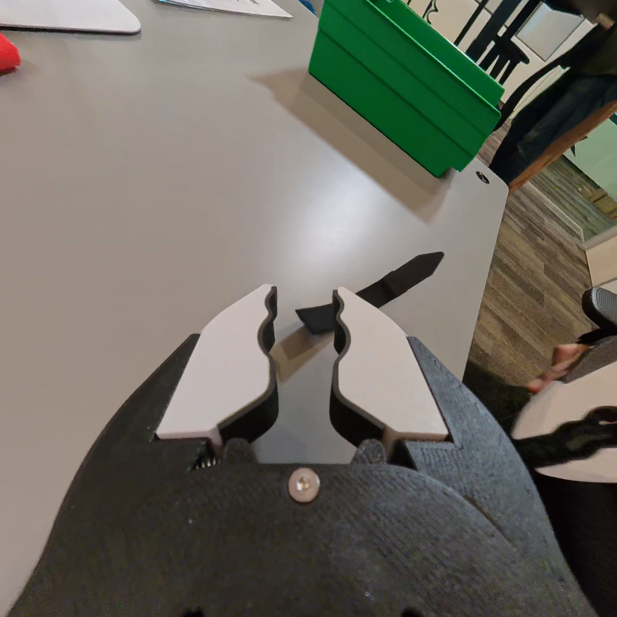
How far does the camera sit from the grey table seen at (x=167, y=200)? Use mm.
192 mm

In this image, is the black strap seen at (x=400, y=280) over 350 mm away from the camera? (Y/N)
N

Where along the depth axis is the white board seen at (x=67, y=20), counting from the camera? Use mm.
232 mm

